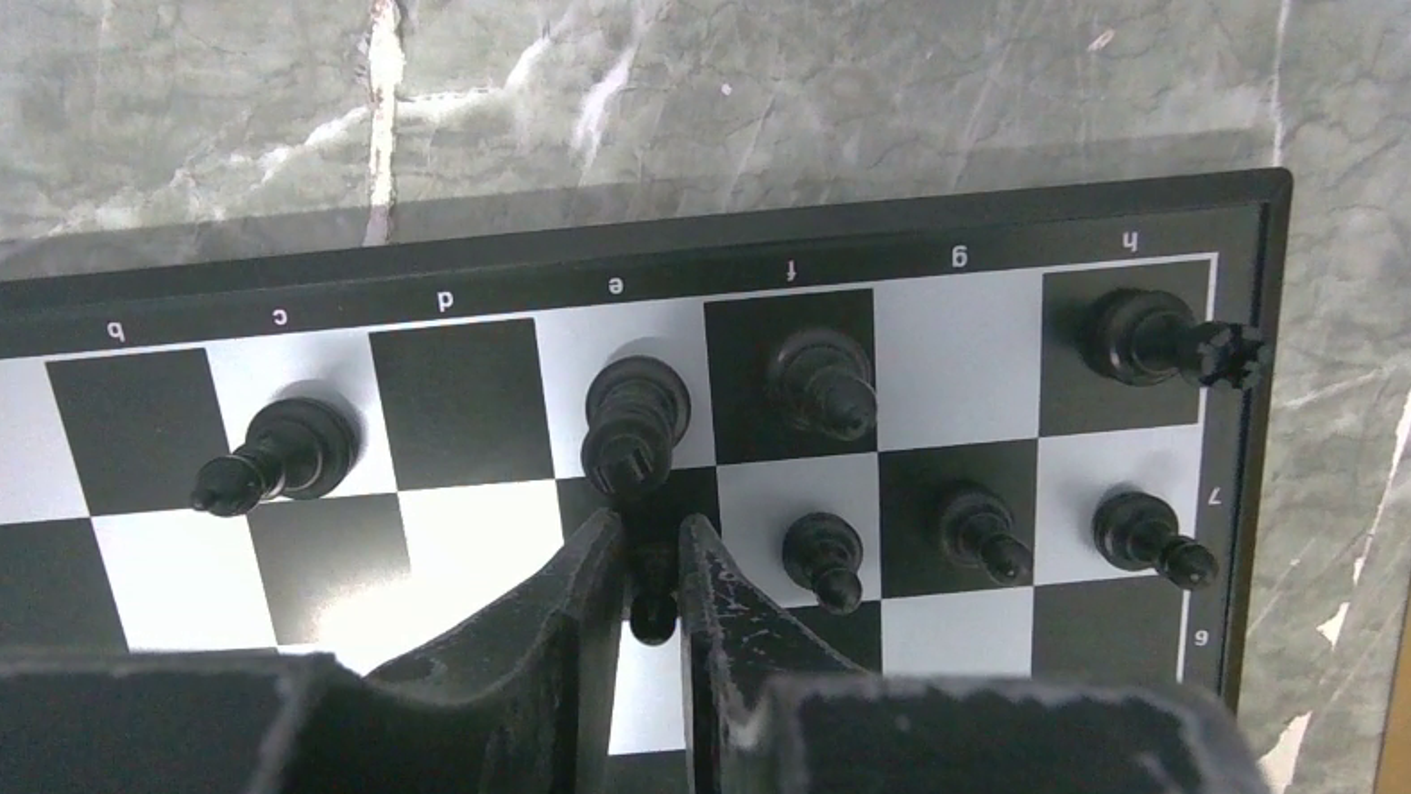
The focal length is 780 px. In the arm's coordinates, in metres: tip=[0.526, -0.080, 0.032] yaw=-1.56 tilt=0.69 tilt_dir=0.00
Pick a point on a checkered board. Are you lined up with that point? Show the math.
Checkered board: at (74, 431)
Where the gripper would land, going straight down: (651, 517)
Offset right in the picture: about -0.114 m
Offset up in the picture: about 0.016 m
Picture right, in the arm's axes = (cos(yaw), sin(yaw)) = (cos(-1.56), sin(-1.56)) = (0.011, -1.000)
Picture up, in the arm's axes = (-sin(yaw), cos(yaw)) = (1.000, 0.011)
Move = offset right * picture right + offset up * picture up = -0.114 * (0.011, -1.000) + 0.016 * (1.000, 0.011) = (0.015, 0.114) m
New position = tip + move = (0.526, -0.080) + (0.015, 0.114) = (0.541, 0.034) m
Distance to move = sqrt(0.015^2 + 0.114^2) = 0.115 m
Lined up (within 0.02 m)? 0.115 >= 0.02, so no
